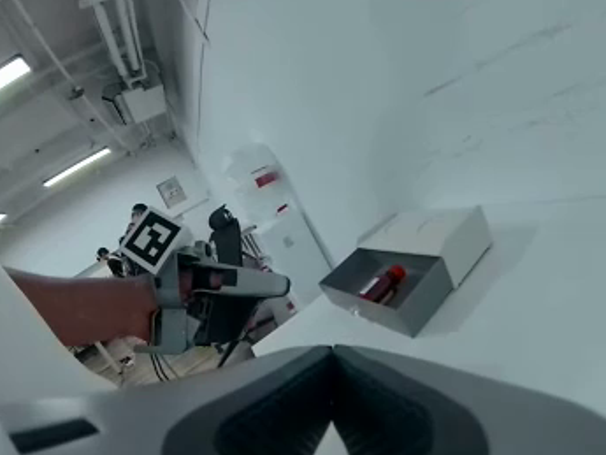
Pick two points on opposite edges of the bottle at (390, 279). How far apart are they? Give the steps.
Actual size ≈ 8.2 cm
Endpoints: (370, 300), (403, 267)
Size in pixels = √((403 − 370)² + (300 − 267)²) = 47 px
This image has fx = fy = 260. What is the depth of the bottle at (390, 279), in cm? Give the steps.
Depth = focal length × actual size / size in pixels = 260 × 8.2 / 47 = 45.4 cm
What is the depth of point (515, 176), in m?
0.483
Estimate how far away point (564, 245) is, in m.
0.325
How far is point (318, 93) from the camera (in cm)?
86.3
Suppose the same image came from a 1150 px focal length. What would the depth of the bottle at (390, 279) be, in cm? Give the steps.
Depth = focal length × actual size / size in pixels = 1150 × 8.2 / 47 = 200.6 cm
